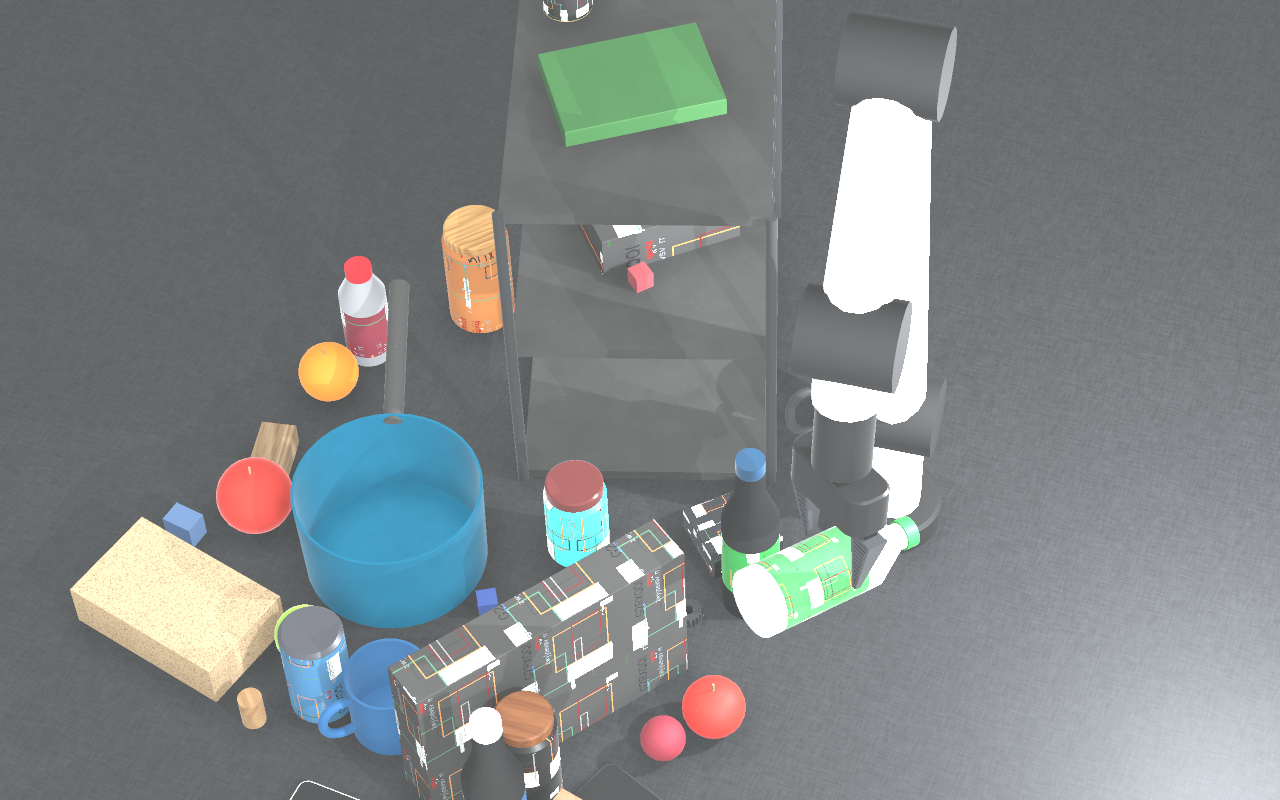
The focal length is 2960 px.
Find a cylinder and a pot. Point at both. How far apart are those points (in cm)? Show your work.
Cylinder: pixel (251, 708), depth ≈ 299.6 cm
Pot: pixel (391, 507), depth ≈ 319.8 cm
Gap across the image ≈ 23.2 cm
Depth gap = 319.8 - 299.6 = 20.2 cm
Distance = √(gap across the image² + depth gap²) = √(23.2² + 20.2²) = 30.8 cm
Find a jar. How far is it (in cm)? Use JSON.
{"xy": [473, 269], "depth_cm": 326.9}
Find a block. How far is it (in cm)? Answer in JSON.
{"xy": [185, 524], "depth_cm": 315.8}
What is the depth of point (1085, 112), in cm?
355.4
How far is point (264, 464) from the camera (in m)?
3.153
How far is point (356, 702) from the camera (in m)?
2.945
